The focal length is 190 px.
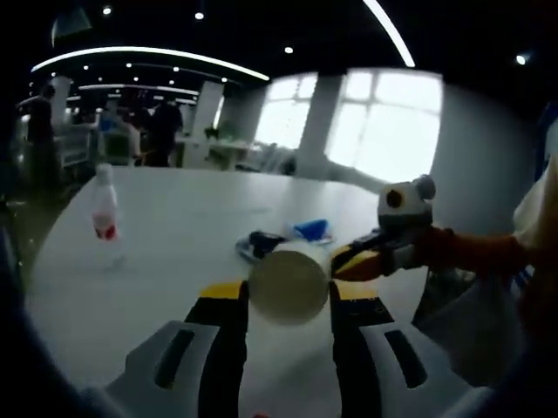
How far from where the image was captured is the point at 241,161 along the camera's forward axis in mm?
3282

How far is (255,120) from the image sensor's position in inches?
179.28

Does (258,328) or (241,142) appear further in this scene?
(241,142)

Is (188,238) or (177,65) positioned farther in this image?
(177,65)

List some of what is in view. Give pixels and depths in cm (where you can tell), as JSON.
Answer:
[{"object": "red label", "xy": [106, 232]}, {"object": "coiled black cable", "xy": [264, 244]}, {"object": "orange sleeve", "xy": [475, 248]}, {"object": "white paper cup", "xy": [289, 283], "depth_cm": 10.8}, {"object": "white table", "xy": [183, 218], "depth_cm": 44.9}]

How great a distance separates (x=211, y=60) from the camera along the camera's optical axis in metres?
2.773

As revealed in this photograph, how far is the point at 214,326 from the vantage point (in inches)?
2.59

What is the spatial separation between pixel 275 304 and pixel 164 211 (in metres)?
0.483

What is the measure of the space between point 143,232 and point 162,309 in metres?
0.225

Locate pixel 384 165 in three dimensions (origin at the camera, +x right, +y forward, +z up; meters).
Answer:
(1.325, 2.231, 0.516)

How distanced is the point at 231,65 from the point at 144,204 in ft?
13.436

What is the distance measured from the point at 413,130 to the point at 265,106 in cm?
359.3

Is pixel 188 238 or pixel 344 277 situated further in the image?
pixel 188 238

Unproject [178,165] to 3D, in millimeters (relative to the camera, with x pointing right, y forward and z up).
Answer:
(-1884, 2782, 677)

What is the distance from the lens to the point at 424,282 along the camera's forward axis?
0.404m

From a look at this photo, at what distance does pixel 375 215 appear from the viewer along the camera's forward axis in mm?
998

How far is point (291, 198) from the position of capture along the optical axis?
0.890 meters

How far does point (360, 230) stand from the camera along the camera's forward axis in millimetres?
710
